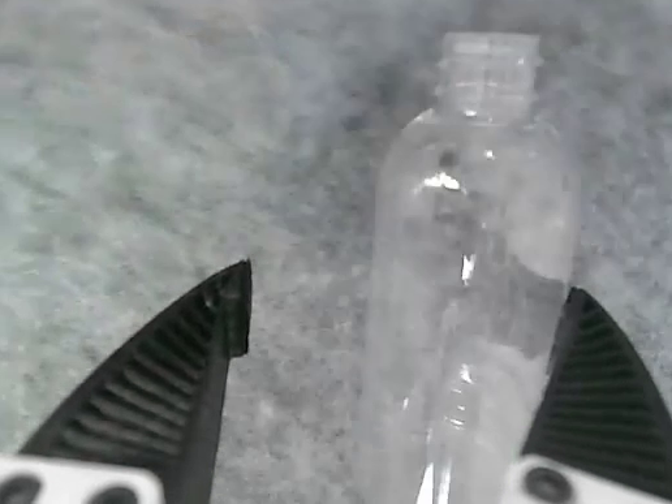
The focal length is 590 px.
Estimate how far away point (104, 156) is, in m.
0.14
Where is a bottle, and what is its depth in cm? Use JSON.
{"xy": [476, 233], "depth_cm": 14.6}
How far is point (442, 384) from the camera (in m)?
0.15
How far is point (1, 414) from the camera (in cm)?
16.5
